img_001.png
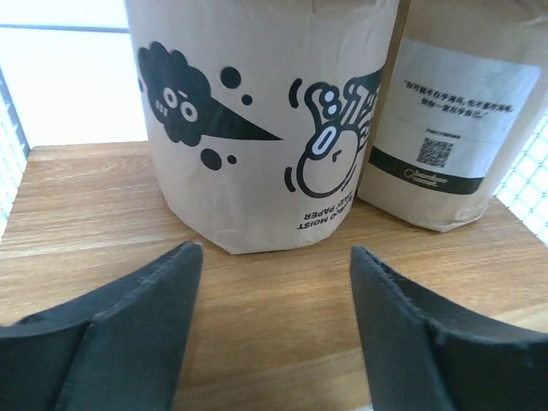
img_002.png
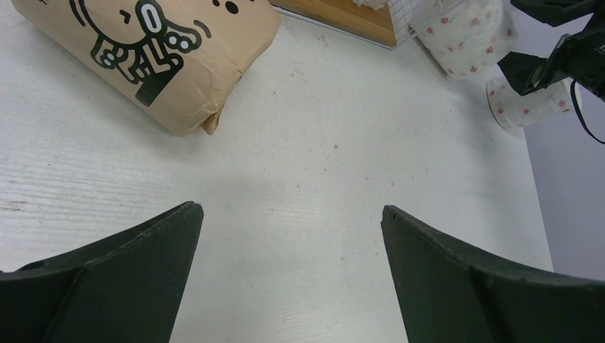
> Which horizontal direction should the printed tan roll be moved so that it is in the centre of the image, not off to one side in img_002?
right
